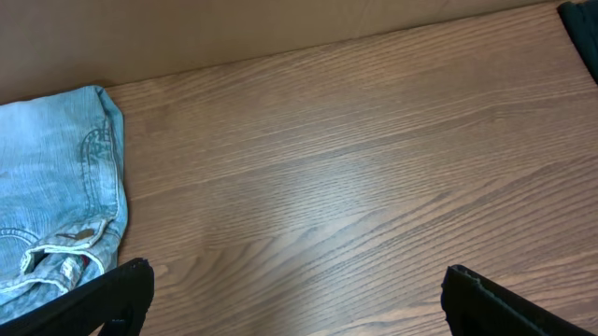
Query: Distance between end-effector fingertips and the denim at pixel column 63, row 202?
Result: Something like 35.8cm.
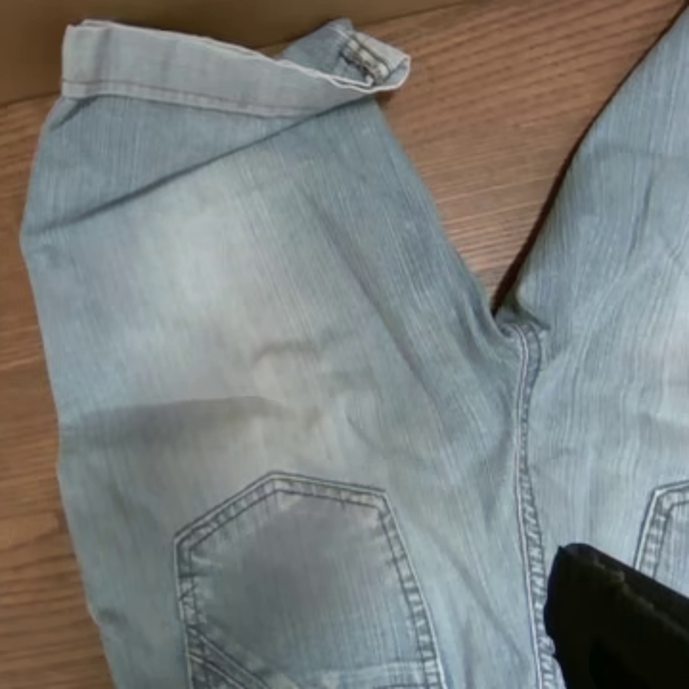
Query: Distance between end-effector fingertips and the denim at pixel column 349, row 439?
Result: Something like 25.9cm.
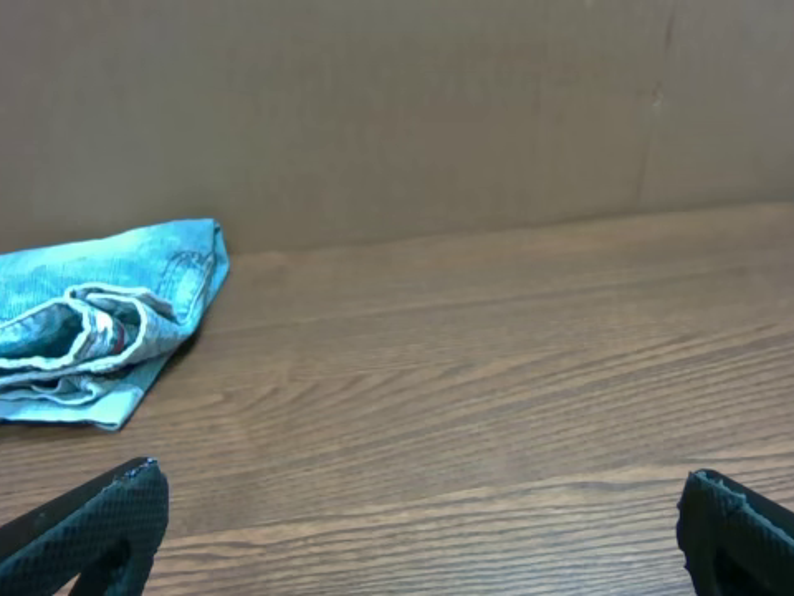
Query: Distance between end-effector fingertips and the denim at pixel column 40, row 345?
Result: Something like 36.5cm.
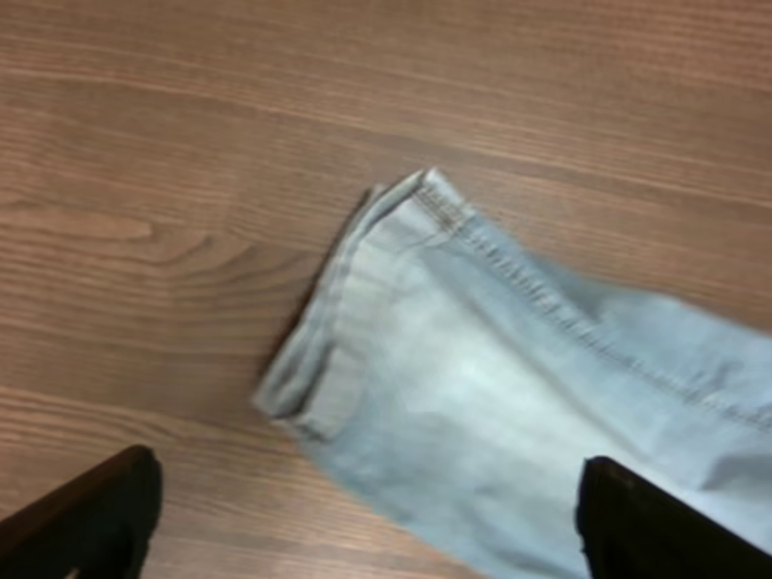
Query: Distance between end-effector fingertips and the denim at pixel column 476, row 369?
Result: Something like 27.7cm.
